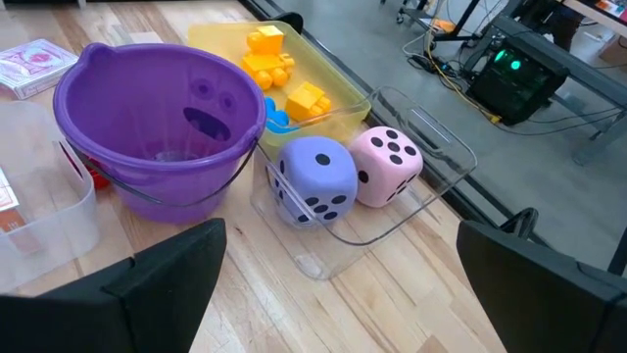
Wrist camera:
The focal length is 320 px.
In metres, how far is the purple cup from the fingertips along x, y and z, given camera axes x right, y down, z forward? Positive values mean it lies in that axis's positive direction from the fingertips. (-0.186, -0.081, 0.257)
